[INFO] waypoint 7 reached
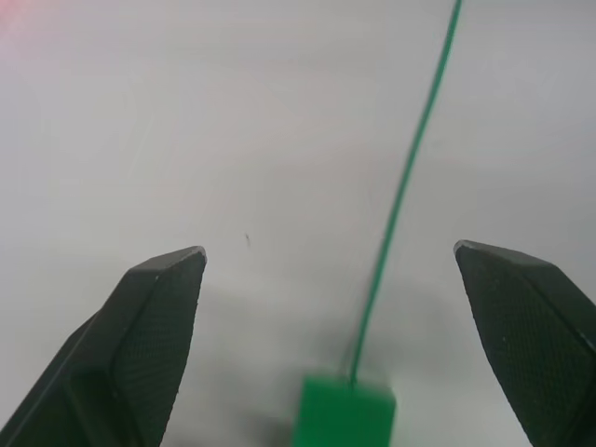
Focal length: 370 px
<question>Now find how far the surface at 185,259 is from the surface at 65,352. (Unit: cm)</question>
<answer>3.2 cm or so.</answer>
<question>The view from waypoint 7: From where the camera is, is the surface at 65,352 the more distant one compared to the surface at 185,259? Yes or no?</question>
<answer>No</answer>
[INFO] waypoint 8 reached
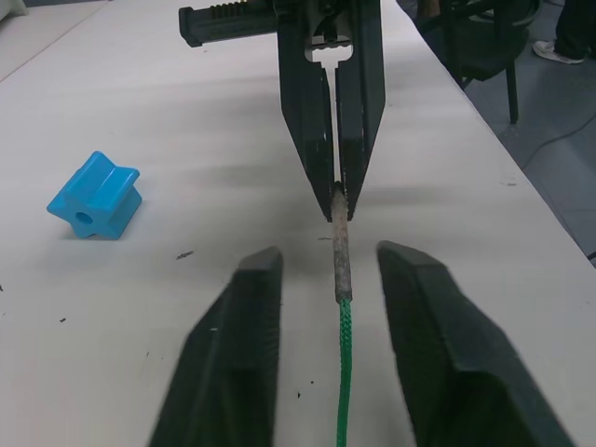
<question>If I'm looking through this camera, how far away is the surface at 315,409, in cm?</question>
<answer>Maybe 9.7 cm.</answer>
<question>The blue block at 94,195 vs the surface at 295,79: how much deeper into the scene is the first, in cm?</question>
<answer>Just about 4.1 cm.</answer>
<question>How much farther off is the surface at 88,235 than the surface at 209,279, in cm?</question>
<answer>Roughly 2.6 cm farther from the camera.</answer>
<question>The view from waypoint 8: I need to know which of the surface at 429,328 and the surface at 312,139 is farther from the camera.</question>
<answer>The more distant is the surface at 312,139.</answer>
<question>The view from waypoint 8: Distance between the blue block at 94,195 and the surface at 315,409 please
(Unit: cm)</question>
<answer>About 12.9 cm.</answer>
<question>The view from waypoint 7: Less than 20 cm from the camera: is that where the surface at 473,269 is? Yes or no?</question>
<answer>Yes</answer>
